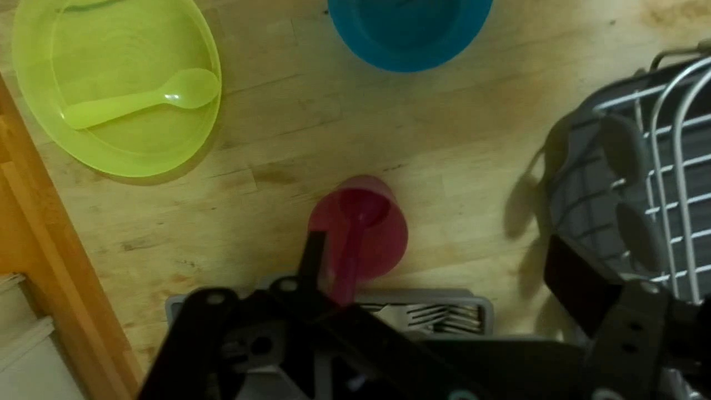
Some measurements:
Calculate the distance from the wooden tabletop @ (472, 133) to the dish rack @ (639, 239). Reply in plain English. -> It comes to 6.1 inches.
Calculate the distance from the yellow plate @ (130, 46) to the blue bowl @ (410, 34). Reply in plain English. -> It comes to 9.8 inches.
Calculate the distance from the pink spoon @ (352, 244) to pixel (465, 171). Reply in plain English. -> It comes to 5.1 inches.
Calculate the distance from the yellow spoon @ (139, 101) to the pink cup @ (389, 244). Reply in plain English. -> It comes to 10.2 inches.
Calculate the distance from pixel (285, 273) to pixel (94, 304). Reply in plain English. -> It comes to 62.1 inches.
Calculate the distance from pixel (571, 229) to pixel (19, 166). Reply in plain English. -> It comes to 70.7 inches.
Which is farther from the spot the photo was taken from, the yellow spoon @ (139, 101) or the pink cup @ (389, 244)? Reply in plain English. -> The yellow spoon is deeper.
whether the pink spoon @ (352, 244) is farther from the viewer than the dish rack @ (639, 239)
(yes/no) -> yes
